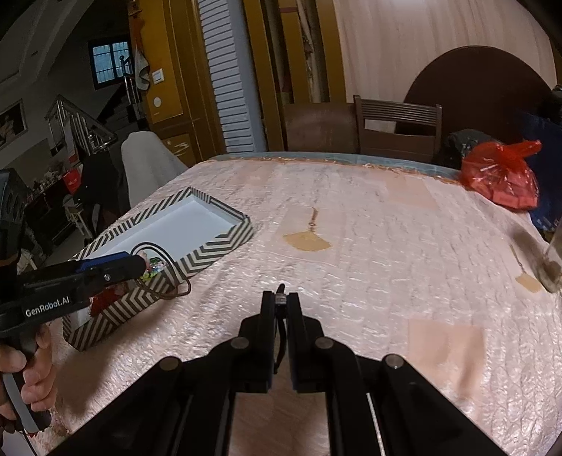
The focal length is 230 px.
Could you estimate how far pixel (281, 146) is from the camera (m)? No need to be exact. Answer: 1.15 m
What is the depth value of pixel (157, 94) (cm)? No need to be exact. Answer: 105 cm
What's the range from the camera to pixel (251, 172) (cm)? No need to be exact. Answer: 58 cm
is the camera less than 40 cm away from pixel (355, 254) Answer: yes
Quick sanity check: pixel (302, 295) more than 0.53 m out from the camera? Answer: no
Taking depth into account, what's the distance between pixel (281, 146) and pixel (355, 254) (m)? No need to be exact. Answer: 0.99 m
